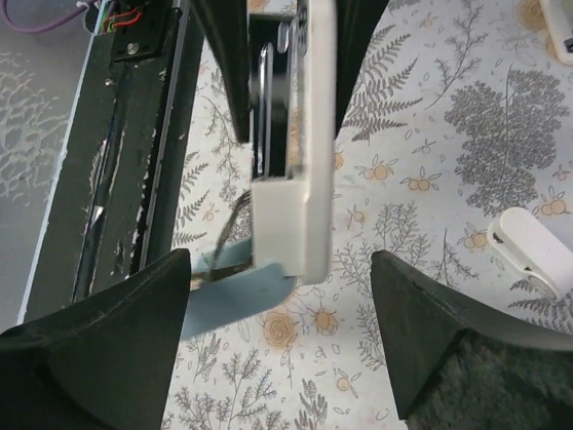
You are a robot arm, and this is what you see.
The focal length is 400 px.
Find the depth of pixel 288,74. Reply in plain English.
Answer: The camera is separated from pixel 288,74 by 129 mm.
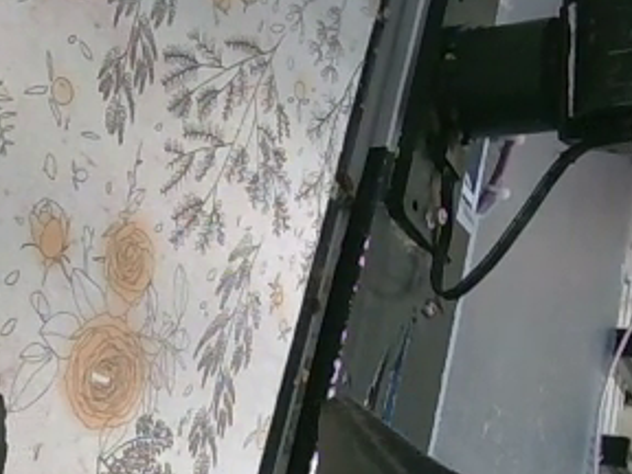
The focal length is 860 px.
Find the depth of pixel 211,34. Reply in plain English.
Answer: The camera is separated from pixel 211,34 by 349 mm.
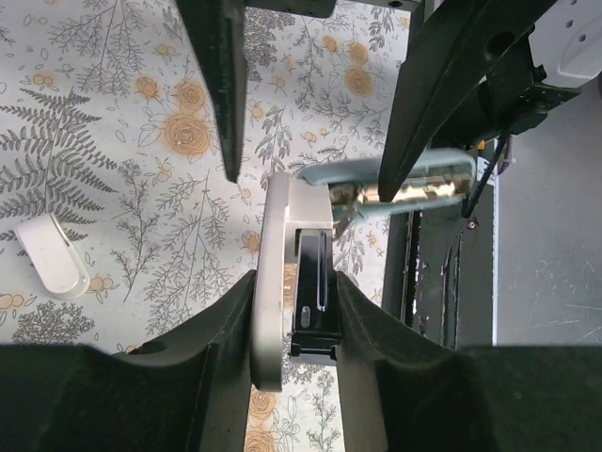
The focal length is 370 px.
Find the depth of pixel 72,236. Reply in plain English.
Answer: The camera is separated from pixel 72,236 by 291 mm.
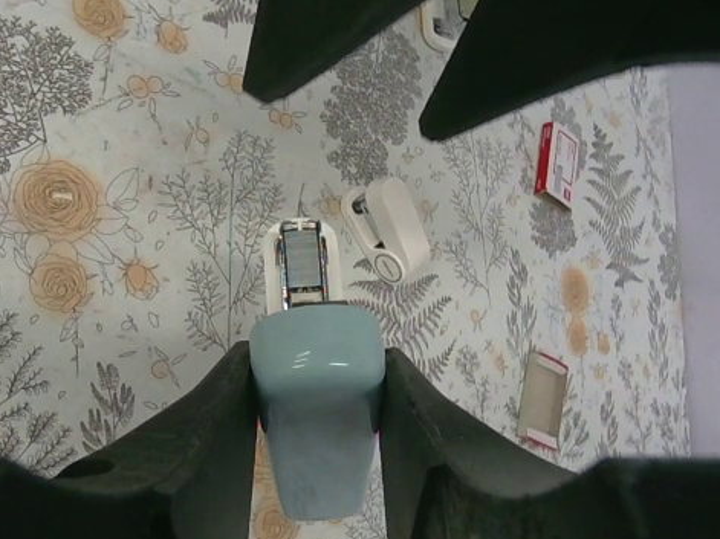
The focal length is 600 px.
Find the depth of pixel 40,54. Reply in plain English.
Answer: The camera is separated from pixel 40,54 by 290 mm.
